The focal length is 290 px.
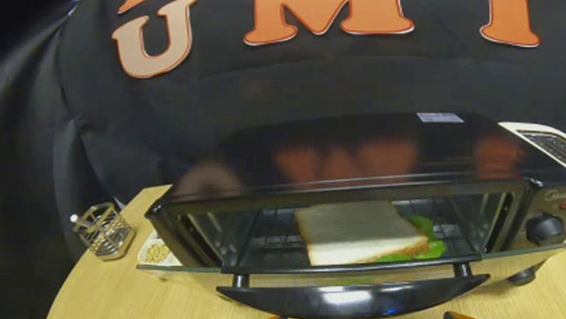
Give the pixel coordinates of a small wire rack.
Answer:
[103,229]

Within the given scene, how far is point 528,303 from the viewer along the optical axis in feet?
0.734

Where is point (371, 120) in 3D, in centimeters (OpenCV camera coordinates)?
(10.6, -5.8, 35.3)

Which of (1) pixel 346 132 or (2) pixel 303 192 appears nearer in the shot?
(2) pixel 303 192

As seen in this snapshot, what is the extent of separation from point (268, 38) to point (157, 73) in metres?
0.320

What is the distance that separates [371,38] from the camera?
0.575 metres

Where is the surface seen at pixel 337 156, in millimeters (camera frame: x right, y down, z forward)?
(48, -4, 257)

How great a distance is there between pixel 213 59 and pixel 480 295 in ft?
2.469

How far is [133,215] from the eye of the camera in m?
0.699

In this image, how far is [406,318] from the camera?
26.5cm

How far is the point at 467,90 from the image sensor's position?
567mm

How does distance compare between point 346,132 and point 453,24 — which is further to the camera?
point 453,24

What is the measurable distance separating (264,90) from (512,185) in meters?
0.601

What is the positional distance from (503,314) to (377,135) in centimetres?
28.7

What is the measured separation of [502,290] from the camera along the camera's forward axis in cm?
25.7

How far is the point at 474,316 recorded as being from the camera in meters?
0.236

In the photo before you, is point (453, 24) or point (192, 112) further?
point (192, 112)

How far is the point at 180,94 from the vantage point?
29.01 inches
